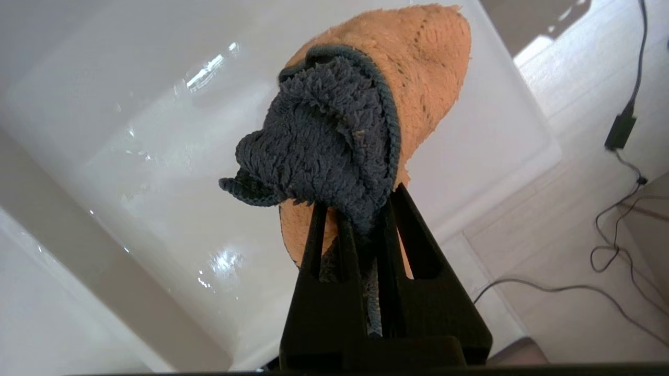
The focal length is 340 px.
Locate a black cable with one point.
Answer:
[622, 131]

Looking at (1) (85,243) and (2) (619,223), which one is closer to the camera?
(1) (85,243)

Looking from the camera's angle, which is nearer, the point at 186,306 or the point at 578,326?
the point at 186,306

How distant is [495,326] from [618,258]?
1.635 ft

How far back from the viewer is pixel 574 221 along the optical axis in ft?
3.87

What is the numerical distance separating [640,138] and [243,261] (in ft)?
4.53

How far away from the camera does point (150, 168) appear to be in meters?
0.31

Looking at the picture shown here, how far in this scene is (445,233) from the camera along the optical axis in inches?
12.36

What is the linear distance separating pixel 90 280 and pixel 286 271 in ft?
0.53

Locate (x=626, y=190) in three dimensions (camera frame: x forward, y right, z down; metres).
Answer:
(1.151, 1.006, 0.005)

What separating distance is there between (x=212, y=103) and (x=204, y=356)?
23.5cm

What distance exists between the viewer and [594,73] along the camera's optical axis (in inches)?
42.32

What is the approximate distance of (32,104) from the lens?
294mm

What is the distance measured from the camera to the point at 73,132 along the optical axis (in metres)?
0.30

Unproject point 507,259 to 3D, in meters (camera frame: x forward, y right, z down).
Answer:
(1.218, 0.625, 0.255)

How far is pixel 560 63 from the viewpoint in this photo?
1.07m

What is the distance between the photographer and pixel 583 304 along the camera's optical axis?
4.065 feet
